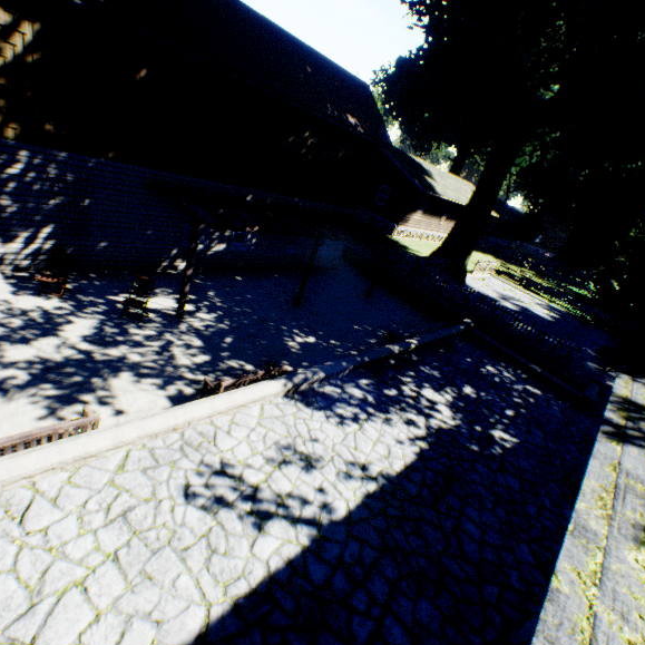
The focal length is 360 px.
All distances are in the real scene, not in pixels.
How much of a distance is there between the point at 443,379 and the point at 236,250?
9611mm

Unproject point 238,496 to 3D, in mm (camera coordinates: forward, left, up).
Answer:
(5533, 1252, -2623)

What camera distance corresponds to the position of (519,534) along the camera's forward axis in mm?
6622

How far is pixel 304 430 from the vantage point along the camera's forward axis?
23.5 feet

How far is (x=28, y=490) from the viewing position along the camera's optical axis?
4715 millimetres

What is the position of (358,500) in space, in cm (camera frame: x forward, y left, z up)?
(614, -62, -302)

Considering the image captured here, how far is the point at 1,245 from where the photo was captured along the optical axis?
9.82m

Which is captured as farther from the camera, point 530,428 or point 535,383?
point 535,383

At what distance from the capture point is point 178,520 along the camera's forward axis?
496 cm

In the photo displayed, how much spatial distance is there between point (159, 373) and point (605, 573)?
8521mm

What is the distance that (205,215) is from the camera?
1919 centimetres

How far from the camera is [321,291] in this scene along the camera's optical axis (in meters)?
16.7

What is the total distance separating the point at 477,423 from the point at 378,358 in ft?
10.2

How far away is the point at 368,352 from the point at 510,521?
4999 millimetres

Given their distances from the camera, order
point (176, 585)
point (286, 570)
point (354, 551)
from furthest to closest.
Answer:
point (354, 551)
point (286, 570)
point (176, 585)

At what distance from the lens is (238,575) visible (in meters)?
4.62

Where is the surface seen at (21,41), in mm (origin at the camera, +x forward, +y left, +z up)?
(8012, 6683, 6264)

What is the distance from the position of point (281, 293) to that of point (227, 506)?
1040cm

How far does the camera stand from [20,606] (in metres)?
3.79

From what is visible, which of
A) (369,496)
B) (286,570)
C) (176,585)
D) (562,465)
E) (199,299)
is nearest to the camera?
(176,585)

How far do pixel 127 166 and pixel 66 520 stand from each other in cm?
972

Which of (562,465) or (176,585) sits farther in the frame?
(562,465)

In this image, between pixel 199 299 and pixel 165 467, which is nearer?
pixel 165 467
